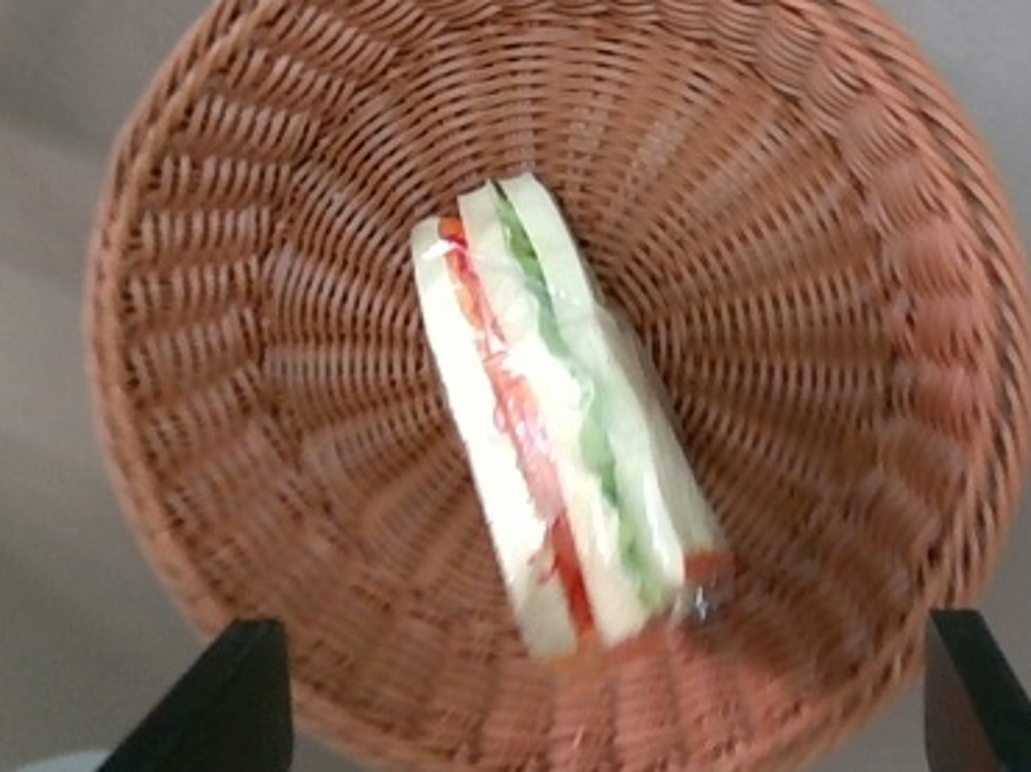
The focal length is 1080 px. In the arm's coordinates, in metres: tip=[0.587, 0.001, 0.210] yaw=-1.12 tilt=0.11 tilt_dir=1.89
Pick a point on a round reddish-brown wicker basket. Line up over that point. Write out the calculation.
Round reddish-brown wicker basket: pixel (280, 165)
Spot straight below the gripper: (705, 296)
Offset right in the picture ~ -0.146 m
Offset up in the picture ~ 0.045 m
Picture right, in the arm's axes = (cos(yaw), sin(yaw)) = (cos(-1.12), sin(-1.12)) = (0.436, -0.900)
Picture up, in the arm's axes = (-sin(yaw), cos(yaw)) = (0.900, 0.436)
Move = offset right * picture right + offset up * picture up = -0.146 * (0.436, -0.900) + 0.045 * (0.900, 0.436) = (-0.023, 0.151) m
Target = tip + move = (0.587, 0.001) + (-0.023, 0.151) = (0.564, 0.152) m
Length of the move = sqrt((-0.023)**2 + 0.151**2) = 0.153 m
Lined up before moving (within 0.02 m)? 0.153 >= 0.02, so no
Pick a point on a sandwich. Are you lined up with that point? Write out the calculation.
Sandwich: pixel (558, 413)
Spot straight below the gripper: (705, 296)
Offset right in the picture ~ -0.035 m
Offset up in the picture ~ -0.017 m
Picture right, in the arm's axes = (cos(yaw), sin(yaw)) = (cos(-1.12), sin(-1.12)) = (0.436, -0.900)
Picture up, in the arm's axes = (-sin(yaw), cos(yaw)) = (0.900, 0.436)
Move = offset right * picture right + offset up * picture up = -0.035 * (0.436, -0.900) + (-0.017) * (0.900, 0.436) = (-0.031, 0.024) m
Target = tip + move = (0.587, 0.001) + (-0.031, 0.024) = (0.556, 0.025) m
Length of the move = sqrt((-0.031)**2 + 0.024**2) = 0.039 m
Lined up (within 0.02 m)? 0.039 >= 0.02, so no
